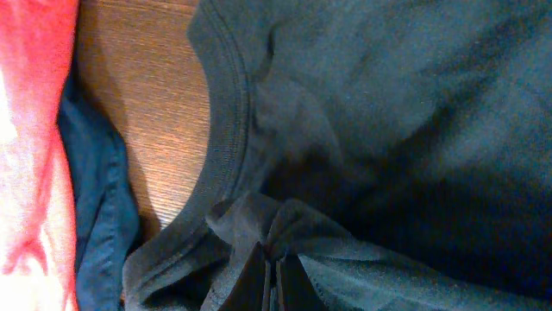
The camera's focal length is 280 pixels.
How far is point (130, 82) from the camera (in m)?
0.175
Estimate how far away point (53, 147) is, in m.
0.164
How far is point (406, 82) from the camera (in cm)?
15.2
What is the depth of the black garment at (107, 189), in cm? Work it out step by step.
Real size ≈ 3.3 cm
Opposite edges: (74, 193), (130, 187)
Size in pixels = sqrt((130 - 74)^2 + (193 - 187)^2) = 56 px
Distance from the camera = focal length * real size / size in pixels = 280 * 3.3 / 56 = 16.5 cm
